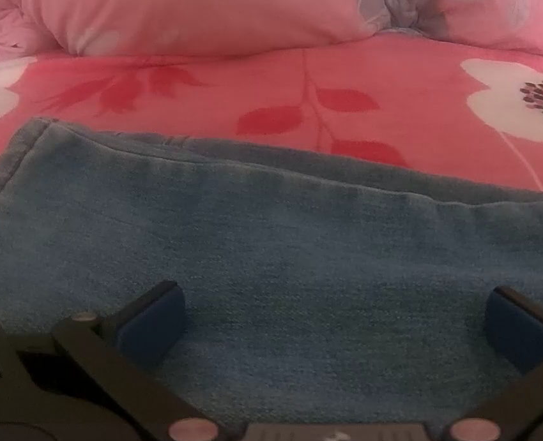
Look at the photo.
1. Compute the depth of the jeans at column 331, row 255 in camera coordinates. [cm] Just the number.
17.0
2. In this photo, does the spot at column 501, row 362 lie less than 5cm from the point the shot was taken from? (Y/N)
N
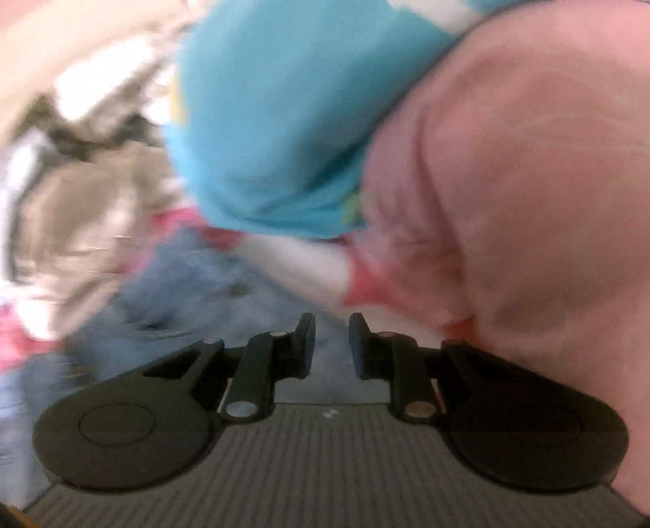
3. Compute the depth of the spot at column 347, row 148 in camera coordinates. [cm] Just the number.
14.1
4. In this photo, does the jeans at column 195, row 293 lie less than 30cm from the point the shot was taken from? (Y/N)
Y
